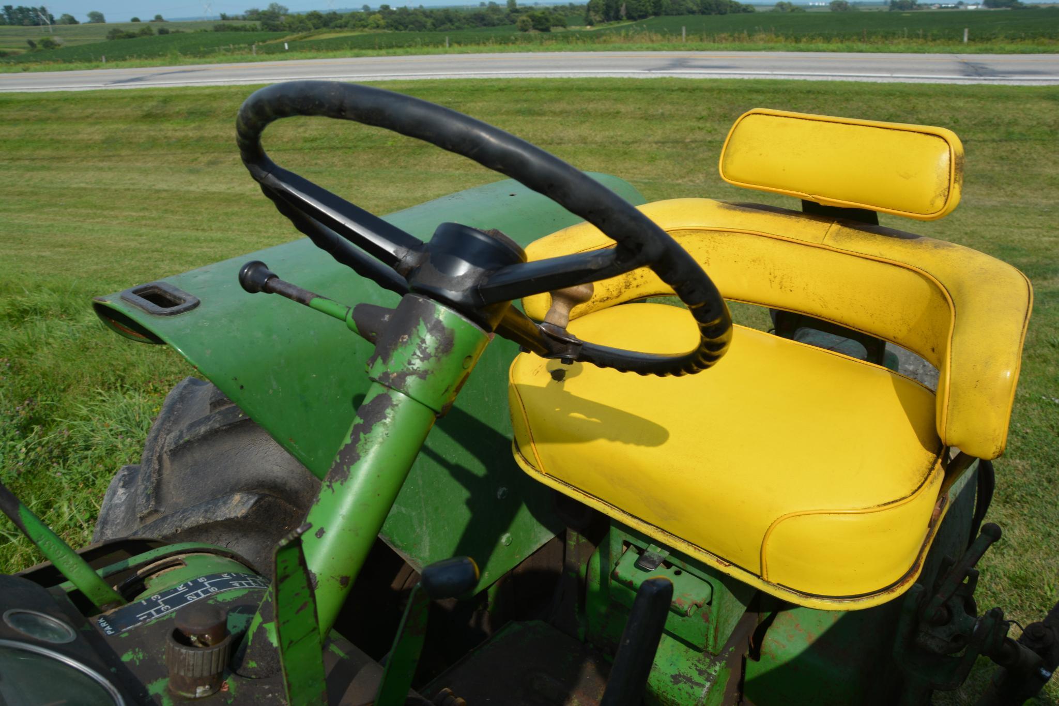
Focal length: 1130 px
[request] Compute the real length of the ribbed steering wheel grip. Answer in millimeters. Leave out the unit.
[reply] 400
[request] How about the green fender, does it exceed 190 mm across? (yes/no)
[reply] Yes
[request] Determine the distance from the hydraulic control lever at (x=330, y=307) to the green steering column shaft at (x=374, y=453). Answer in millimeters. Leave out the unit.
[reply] 175
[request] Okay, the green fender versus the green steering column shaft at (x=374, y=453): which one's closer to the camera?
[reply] green steering column shaft
